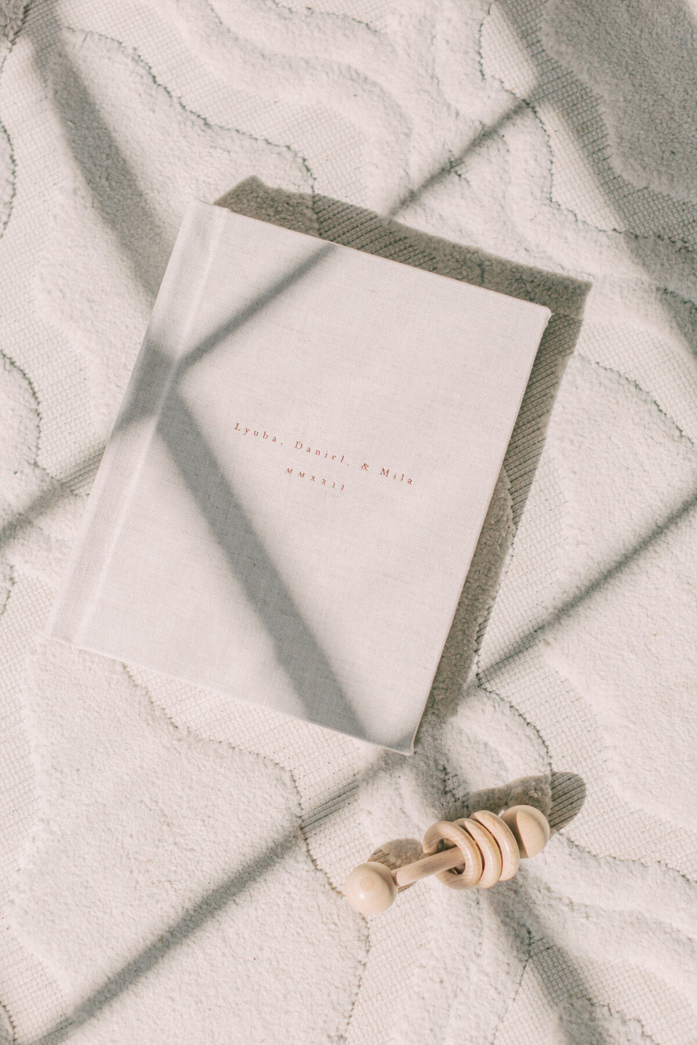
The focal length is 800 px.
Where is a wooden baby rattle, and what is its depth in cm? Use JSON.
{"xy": [459, 858], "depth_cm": 49.0}
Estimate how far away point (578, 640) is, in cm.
53.4
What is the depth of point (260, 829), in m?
0.528
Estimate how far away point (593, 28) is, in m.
0.544
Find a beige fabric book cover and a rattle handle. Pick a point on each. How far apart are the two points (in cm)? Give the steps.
Beige fabric book cover: pixel (299, 475), depth ≈ 49.2 cm
Rattle handle: pixel (428, 867), depth ≈ 48.1 cm
Gap across the image ≈ 24.9 cm
Depth gap = 49.2 - 48.1 = 1.1 cm
Straight-line distance = √(gap across the image² + depth gap²) = √(24.9² + 1.1²) = 24.9 cm
